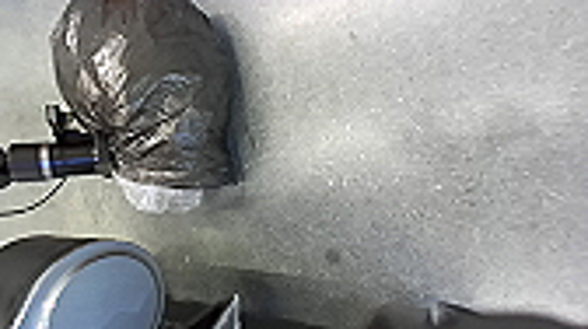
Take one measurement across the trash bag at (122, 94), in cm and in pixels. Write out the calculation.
Physical size ≈ 23.9 cm
Opposite edges: (64, 94), (225, 94)
Size in pixels = 225 - 64 = 161 px
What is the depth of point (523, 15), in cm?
31.9
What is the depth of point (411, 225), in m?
0.397
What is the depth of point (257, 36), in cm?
48.7
